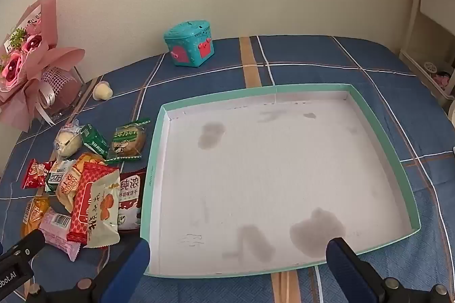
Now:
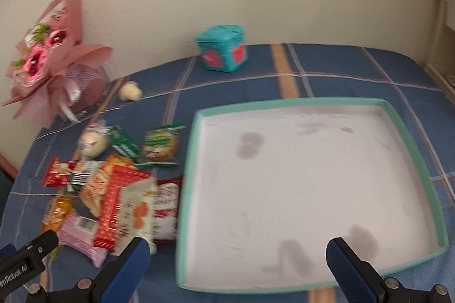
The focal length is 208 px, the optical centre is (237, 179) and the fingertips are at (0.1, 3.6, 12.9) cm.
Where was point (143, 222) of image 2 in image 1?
[109, 214]
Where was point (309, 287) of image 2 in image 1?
[270, 272]
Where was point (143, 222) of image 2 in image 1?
[109, 213]
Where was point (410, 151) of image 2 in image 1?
[378, 135]
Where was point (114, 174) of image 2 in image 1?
[85, 171]
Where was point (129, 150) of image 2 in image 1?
[99, 147]
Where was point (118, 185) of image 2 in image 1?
[89, 181]
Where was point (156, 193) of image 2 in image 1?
[121, 186]
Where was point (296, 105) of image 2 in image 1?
[259, 94]
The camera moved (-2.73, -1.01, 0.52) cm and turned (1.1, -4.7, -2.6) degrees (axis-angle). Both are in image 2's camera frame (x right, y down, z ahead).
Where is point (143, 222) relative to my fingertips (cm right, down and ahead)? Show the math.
Same point in image 1: (109, 214)
Lens distortion: too large to triangulate
Estimated depth: about 20.3 cm
Right of the camera: about -10.0 cm
Down from the camera: about 4.6 cm
Offset = (right, down, depth) - fingertips = (-10.0, 4.6, 20.3) - (0.1, 3.6, 12.9) = (-10.1, 1.0, 7.4) cm
Between the fingers? no
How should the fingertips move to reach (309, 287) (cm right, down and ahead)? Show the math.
Same point in image 1: (270, 272)
Lens distortion: too large to triangulate
Estimated depth: about 16.6 cm
Right of the camera: about 6.7 cm
Down from the camera: about 10.0 cm
Offset = (right, down, depth) - fingertips = (6.7, 10.0, 16.6) - (0.1, 3.6, 12.9) = (6.6, 6.4, 3.7) cm
Between the fingers? no
